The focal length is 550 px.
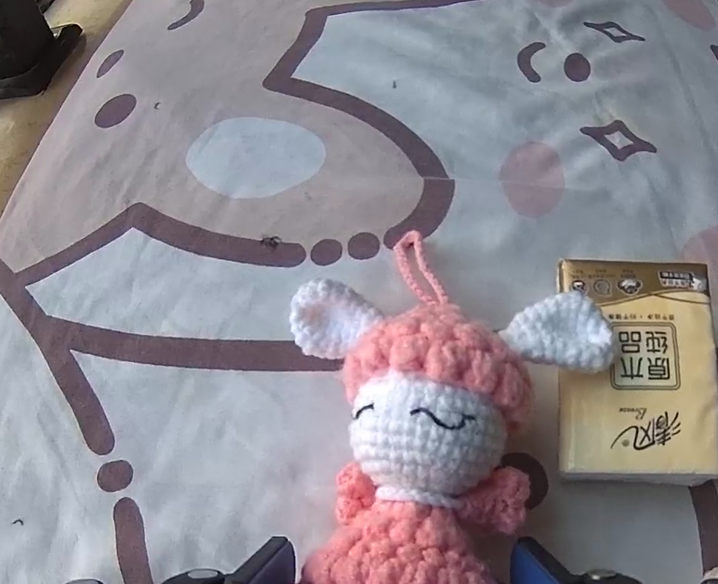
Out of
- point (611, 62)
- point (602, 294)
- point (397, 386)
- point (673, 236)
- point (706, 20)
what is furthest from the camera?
point (706, 20)

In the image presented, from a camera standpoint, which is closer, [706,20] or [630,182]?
[630,182]

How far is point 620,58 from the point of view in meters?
0.27

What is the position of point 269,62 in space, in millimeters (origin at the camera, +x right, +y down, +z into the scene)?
(-47, -122, 269)

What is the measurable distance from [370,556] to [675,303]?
0.13 m

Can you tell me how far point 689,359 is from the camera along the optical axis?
6.03 inches

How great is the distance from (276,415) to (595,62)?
245 mm

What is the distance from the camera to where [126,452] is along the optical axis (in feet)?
0.61

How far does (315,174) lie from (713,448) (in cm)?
18.4

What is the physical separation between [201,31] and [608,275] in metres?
0.26

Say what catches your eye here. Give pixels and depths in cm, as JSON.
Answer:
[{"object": "yellow tissue pack", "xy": [637, 371], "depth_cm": 15.7}, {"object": "pink crochet doll", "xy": [405, 518], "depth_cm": 13.5}]

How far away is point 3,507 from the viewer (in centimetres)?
17.9

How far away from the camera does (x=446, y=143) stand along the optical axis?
0.24 metres

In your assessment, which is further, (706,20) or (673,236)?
(706,20)

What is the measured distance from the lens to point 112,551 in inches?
6.64

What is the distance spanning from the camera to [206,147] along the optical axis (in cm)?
24.5

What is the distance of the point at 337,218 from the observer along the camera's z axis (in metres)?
0.22

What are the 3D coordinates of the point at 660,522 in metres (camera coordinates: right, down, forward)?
(0.108, 0.078, 0.161)
